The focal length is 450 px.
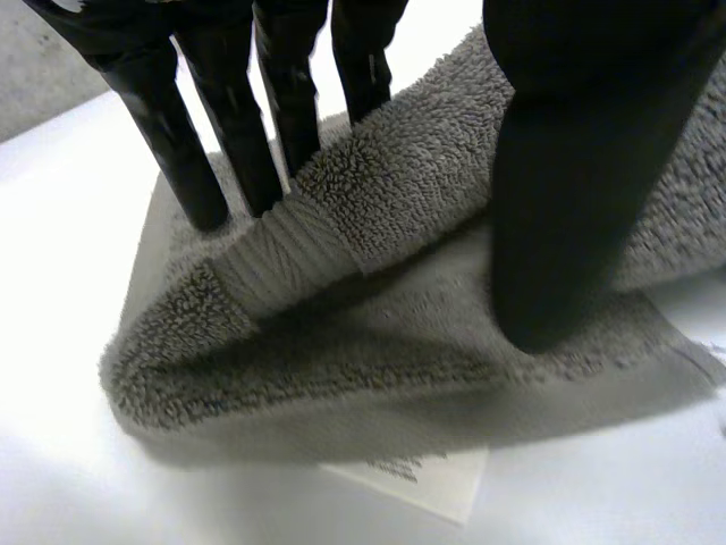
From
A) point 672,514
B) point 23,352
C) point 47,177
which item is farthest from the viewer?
point 47,177

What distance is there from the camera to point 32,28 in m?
0.518

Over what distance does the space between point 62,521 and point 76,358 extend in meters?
0.099

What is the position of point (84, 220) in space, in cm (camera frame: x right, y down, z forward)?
(-22.9, -4.5, 36.2)

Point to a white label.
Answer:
(420,483)

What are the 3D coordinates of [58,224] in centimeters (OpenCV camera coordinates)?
(-25.4, -4.3, 36.6)

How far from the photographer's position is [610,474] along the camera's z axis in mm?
185

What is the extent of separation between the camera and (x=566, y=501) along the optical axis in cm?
18.1

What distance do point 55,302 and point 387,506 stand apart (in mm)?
269

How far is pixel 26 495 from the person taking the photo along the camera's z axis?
22.8 cm

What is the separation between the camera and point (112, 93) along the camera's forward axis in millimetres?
569

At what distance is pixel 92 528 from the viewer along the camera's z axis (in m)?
0.211

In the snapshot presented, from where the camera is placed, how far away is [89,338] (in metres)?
0.285

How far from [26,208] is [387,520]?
0.401 metres

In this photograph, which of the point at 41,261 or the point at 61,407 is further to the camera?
the point at 41,261

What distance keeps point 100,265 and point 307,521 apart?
0.242 m

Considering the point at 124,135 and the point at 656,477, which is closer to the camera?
the point at 656,477

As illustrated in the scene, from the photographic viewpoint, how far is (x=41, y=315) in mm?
307
